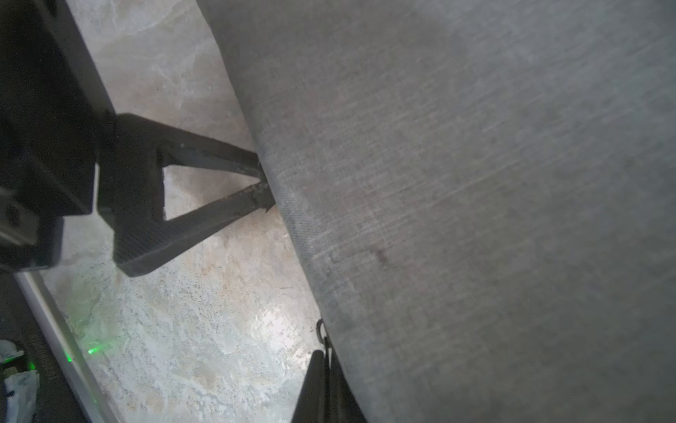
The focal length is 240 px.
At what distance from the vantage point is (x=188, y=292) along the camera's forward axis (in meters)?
0.146

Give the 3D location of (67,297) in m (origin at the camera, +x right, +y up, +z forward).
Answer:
(-0.182, -0.052, 0.162)

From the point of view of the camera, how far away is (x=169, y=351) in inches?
5.58

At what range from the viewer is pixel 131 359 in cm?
14.5

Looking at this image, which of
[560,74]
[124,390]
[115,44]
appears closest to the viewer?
[560,74]

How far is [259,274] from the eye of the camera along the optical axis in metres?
0.140

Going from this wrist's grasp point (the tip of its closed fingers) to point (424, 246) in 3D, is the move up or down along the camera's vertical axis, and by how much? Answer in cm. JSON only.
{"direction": "up", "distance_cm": 4.0}

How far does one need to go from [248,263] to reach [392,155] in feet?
0.329

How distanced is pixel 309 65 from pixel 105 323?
0.193 metres

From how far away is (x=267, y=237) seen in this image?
0.468ft

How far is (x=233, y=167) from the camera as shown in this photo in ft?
0.429

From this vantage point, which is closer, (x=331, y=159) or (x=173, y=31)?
(x=331, y=159)

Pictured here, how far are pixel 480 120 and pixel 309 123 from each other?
7.2 centimetres

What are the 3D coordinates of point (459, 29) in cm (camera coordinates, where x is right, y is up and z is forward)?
(5.7, 7.9, 10.6)

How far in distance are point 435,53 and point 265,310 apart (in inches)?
5.81

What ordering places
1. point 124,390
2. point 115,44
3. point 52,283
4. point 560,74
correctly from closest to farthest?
point 560,74 < point 124,390 < point 52,283 < point 115,44

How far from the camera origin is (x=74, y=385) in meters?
0.147

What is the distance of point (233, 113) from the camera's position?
164mm

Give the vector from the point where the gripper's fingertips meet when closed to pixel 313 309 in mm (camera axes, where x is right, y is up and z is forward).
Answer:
(-11, 4, 35)

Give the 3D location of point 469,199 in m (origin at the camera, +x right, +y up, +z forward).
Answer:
(0.052, 0.006, 0.089)

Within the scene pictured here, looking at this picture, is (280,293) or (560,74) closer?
(560,74)

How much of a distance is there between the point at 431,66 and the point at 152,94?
0.652 ft

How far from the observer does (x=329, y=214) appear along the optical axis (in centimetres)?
9.9

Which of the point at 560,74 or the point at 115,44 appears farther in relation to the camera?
the point at 115,44

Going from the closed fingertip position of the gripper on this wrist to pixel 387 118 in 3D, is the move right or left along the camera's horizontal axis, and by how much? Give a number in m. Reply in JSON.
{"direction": "right", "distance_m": 0.023}

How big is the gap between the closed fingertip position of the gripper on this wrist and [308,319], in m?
0.037

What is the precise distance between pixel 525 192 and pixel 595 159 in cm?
2.6
